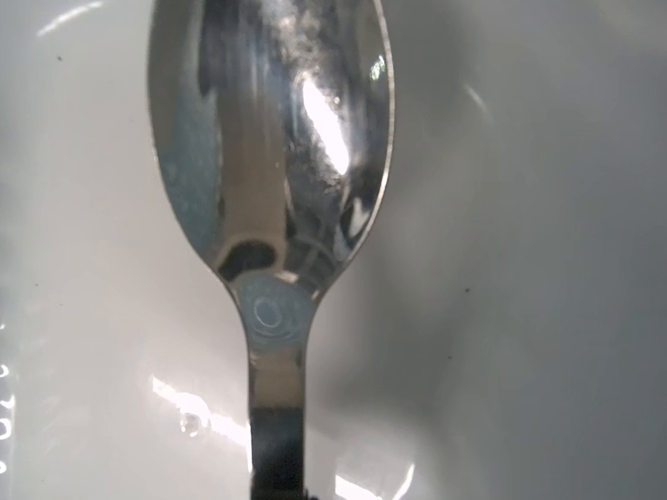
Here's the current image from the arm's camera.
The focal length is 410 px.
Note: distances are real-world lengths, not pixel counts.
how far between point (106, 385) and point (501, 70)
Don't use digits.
five inches
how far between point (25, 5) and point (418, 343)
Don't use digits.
five inches
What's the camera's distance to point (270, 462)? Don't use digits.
three inches
